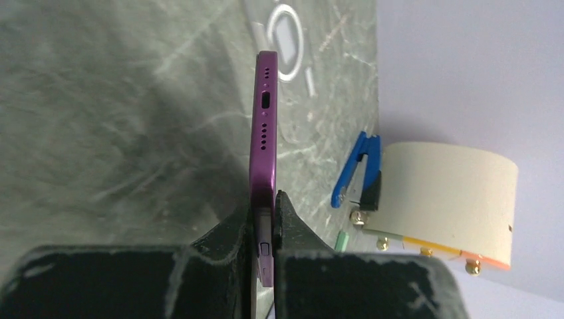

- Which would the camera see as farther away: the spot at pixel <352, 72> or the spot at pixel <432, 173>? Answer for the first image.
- the spot at pixel <432, 173>
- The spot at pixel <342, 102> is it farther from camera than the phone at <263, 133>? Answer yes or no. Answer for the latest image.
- yes
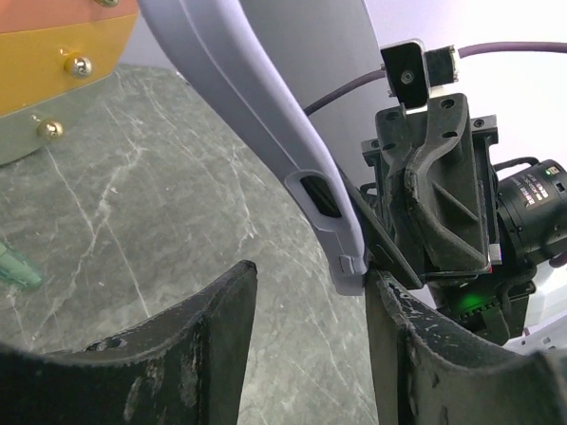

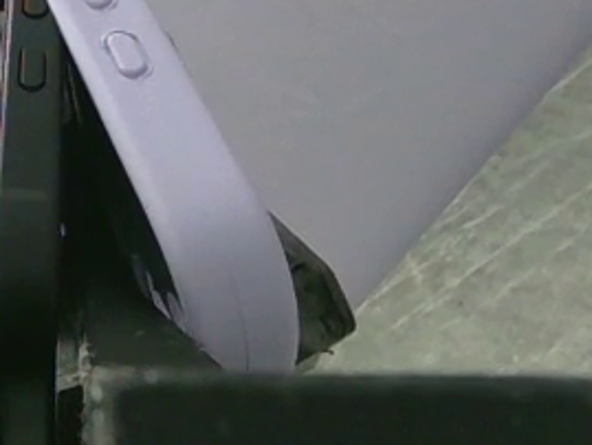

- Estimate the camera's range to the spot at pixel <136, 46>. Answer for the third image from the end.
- approximately 119 mm
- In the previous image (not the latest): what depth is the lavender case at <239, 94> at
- approximately 58 mm
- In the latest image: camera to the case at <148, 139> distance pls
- approximately 100 mm
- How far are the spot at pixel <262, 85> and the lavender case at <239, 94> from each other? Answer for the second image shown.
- approximately 3 mm
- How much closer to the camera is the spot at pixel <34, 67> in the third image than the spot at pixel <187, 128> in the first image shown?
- 42 mm
